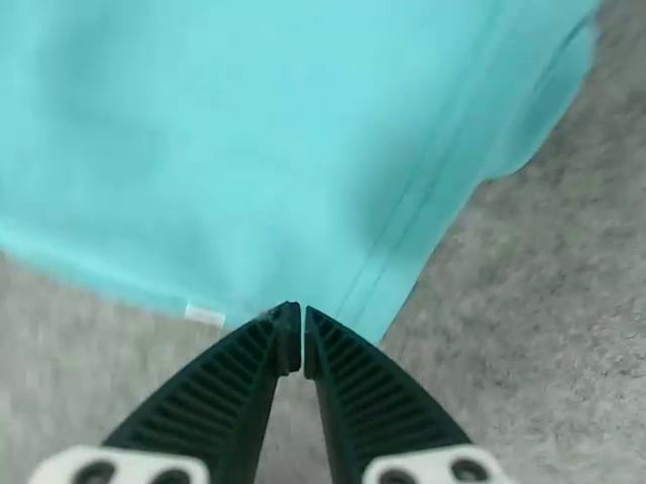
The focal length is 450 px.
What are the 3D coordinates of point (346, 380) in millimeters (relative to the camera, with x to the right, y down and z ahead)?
(3, 30, 100)

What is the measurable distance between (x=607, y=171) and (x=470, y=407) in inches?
4.63

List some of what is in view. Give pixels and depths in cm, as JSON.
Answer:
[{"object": "teal shirt", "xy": [252, 140], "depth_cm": 15.2}, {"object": "tag", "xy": [204, 316], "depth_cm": 19.0}]

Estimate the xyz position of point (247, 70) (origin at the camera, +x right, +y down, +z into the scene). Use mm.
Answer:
(-27, -54, 144)

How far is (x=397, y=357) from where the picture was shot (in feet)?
0.660

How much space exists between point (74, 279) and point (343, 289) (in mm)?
109

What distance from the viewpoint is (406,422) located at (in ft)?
0.285

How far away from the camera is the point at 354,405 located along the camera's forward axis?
0.092 metres

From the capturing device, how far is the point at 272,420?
0.214 meters

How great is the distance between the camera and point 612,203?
0.174 meters

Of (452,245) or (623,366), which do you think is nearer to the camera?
(452,245)

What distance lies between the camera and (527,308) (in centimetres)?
19.2

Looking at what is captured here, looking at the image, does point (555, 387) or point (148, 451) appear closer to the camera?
point (148, 451)

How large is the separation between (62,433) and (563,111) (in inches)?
10.09

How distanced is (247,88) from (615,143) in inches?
5.17

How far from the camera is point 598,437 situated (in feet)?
0.719

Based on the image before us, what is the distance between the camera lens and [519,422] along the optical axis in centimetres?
21.6

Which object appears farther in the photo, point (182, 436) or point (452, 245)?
point (452, 245)
